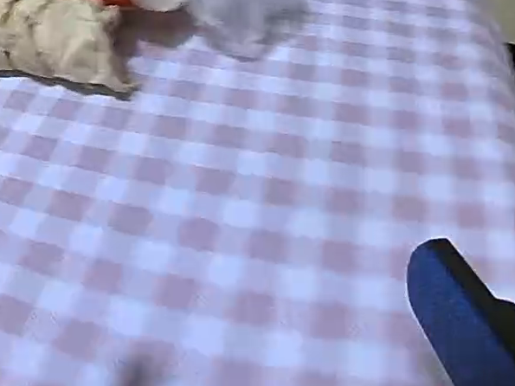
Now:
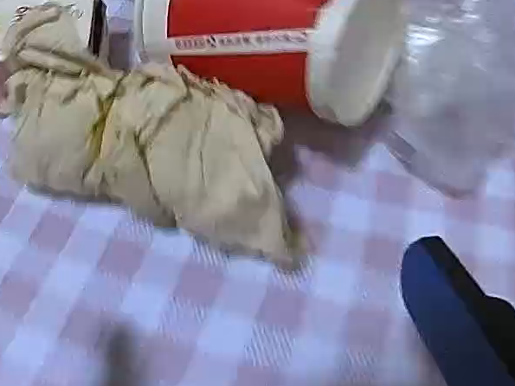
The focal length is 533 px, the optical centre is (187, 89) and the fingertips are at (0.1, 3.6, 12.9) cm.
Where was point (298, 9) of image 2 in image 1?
out of view
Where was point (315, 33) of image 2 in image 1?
out of view
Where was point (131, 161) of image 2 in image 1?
[24, 31]
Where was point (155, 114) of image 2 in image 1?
[38, 5]
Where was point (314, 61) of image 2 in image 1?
out of view
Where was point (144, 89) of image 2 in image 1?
out of view
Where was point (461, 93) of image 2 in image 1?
out of view
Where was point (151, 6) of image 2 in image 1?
out of view
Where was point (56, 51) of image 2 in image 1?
out of view
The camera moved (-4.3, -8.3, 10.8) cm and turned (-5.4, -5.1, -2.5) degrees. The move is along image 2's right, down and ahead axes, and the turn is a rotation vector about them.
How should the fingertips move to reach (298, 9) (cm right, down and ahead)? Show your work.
Match in image 1: out of view, so can't triangulate
Depth ≈ 16.4 cm
Right of the camera = (x − centre x) × depth / focal length = (298 − 187) × 16.4 / 533 = 3.4 cm
Down from the camera = (y − centre y) × depth / focal length = (9 − 89) × 16.4 / 533 = -2.5 cm
From the fingertips = (right, down, depth) − fingertips = (3.4, -2.5, 16.4) − (0.1, 3.6, 12.9) = (3.3, -6.1, 3.5) cm
Between the fingers? no
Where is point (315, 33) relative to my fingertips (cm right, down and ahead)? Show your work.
Match in image 1: out of view, so can't triangulate
Depth ≈ 15.9 cm
Right of the camera = (x − centre x) × depth / focal length = (315 − 187) × 15.9 / 533 = 3.8 cm
Down from the camera = (y − centre y) × depth / focal length = (33 − 89) × 15.9 / 533 = -1.7 cm
From the fingertips = (right, down, depth) − fingertips = (3.8, -1.7, 15.9) − (0.1, 3.6, 12.9) = (3.7, -5.3, 3.0) cm
Between the fingers? no
